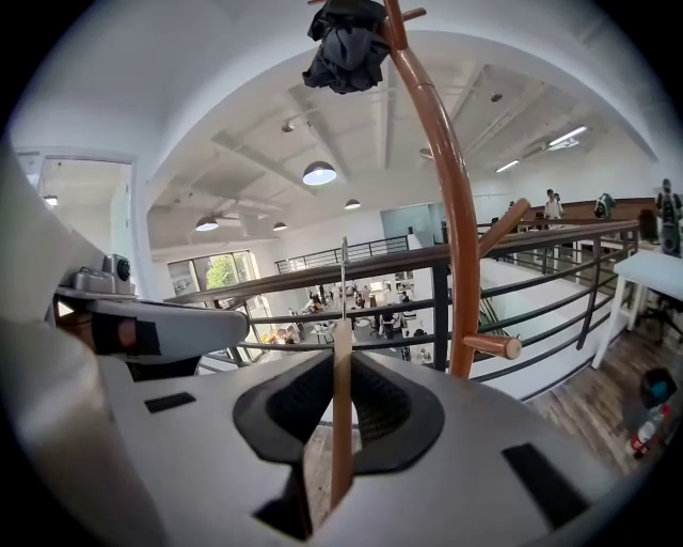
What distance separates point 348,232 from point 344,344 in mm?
6152

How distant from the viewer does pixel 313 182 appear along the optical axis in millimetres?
2353

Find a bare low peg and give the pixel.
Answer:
(493, 347)

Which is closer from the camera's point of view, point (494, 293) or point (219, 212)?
point (494, 293)

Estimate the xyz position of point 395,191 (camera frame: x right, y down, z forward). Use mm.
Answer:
(1841, -2872, 5315)

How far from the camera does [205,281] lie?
176.27 inches

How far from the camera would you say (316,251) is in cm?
644.0

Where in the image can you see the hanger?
(339, 418)

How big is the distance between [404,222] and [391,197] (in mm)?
1073

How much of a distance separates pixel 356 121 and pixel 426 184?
3.526 metres

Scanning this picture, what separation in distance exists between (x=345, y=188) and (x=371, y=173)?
110.2cm

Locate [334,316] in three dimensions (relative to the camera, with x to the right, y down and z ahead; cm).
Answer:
(-4.4, 21.1, 73.9)

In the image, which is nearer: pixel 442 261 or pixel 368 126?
pixel 442 261

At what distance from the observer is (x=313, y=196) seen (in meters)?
5.569

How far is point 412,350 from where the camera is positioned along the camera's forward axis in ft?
10.492

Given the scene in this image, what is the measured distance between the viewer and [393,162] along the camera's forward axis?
4.779 metres

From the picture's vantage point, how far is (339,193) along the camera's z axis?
552.5 centimetres

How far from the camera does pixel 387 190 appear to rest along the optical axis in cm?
533.2
